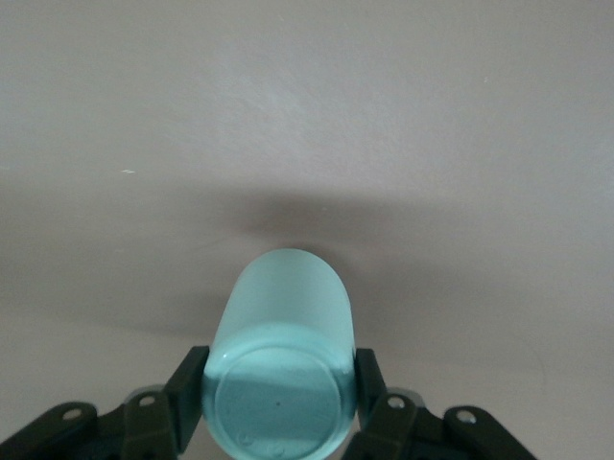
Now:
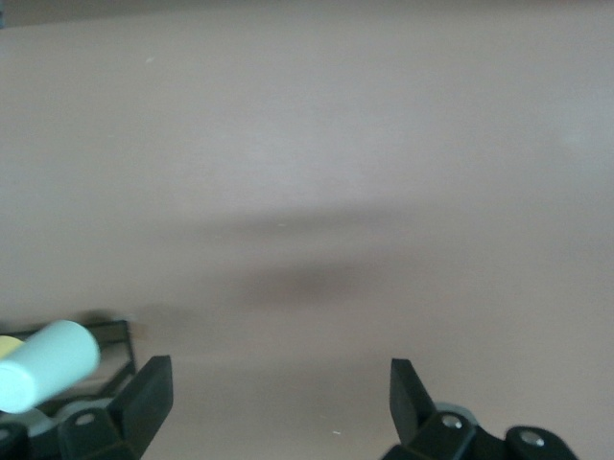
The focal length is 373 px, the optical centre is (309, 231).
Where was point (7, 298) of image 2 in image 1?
out of view
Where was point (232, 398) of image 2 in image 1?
out of view
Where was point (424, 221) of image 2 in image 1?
[405, 230]
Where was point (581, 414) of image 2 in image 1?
out of view
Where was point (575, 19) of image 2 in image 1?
out of view
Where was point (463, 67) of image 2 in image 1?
out of view
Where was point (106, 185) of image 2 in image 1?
out of view
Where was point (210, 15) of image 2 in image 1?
out of view
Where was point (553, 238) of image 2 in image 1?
out of view
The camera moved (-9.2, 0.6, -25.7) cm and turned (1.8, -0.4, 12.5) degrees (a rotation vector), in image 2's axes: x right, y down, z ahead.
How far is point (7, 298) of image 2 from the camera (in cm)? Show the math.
Same point in image 1: out of view, so can't triangulate
Depth by eye ≈ 51.7 cm
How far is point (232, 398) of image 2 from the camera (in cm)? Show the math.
Same point in image 1: out of view, so can't triangulate
Depth by eye ≈ 54.8 cm
